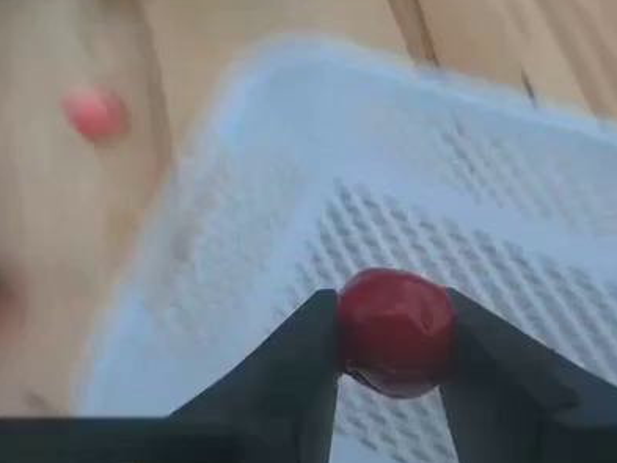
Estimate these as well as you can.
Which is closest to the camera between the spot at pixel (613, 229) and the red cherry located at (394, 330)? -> The red cherry located at (394, 330)
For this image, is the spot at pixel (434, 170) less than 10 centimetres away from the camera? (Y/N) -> N
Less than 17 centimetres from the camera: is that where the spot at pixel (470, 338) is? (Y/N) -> Y
